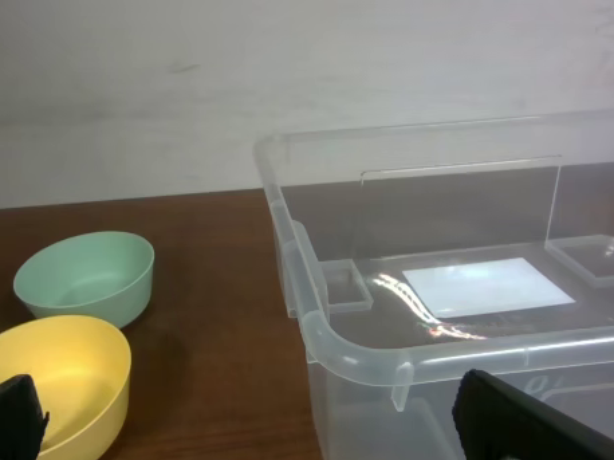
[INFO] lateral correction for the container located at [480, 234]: right
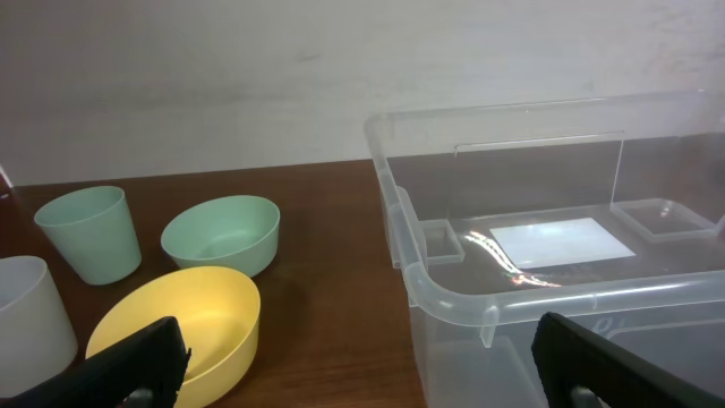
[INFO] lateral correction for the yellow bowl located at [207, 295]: left
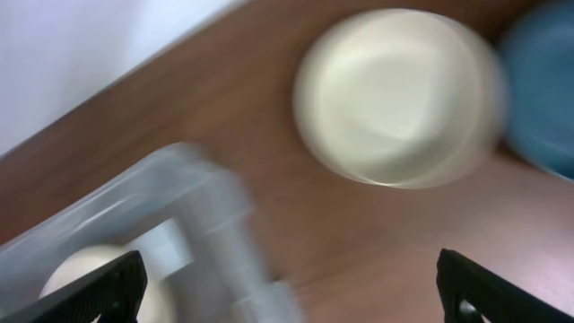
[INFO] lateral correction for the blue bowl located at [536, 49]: right
